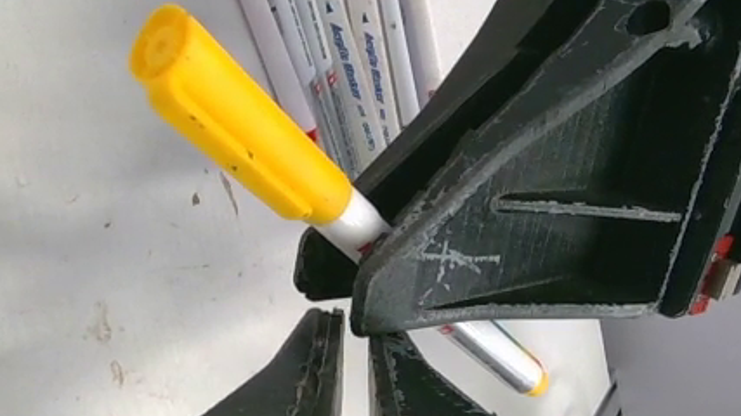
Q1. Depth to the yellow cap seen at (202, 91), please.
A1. approx. 3.5 inches

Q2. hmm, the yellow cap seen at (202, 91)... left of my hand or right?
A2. left

